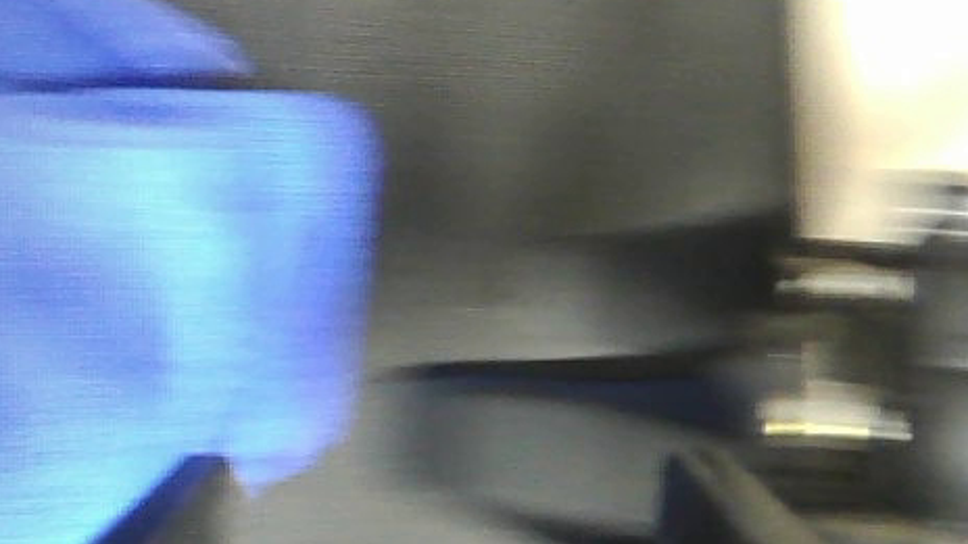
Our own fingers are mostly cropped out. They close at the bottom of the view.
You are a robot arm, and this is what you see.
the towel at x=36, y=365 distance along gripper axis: 68 millimetres
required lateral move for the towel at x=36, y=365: Left
